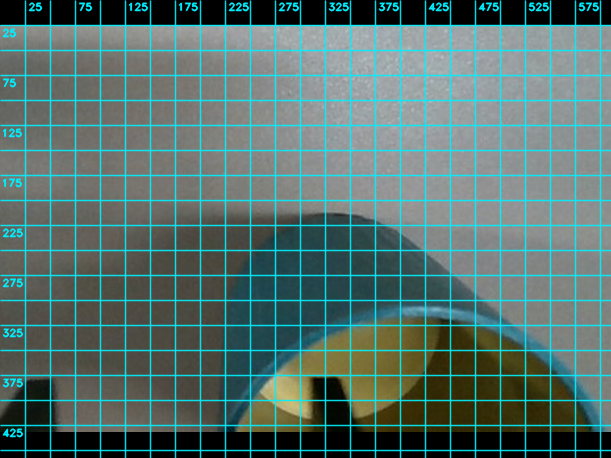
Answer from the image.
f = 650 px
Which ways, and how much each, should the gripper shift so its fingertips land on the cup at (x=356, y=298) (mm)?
right by 38 / up by 36 / back by 26
